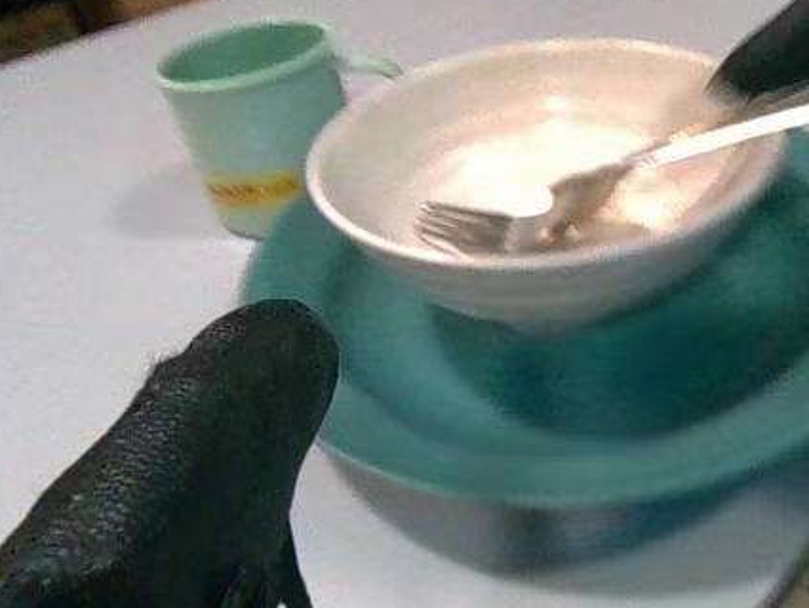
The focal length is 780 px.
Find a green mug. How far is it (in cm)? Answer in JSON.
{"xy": [257, 113], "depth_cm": 31.8}
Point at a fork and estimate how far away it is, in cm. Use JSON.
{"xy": [657, 161], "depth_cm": 23.4}
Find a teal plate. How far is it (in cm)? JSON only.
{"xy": [790, 336], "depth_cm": 24.8}
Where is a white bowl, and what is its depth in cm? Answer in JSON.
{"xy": [541, 172], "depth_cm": 30.0}
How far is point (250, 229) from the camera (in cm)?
35.5
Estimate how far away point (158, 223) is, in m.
0.381
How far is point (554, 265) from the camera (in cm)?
19.9
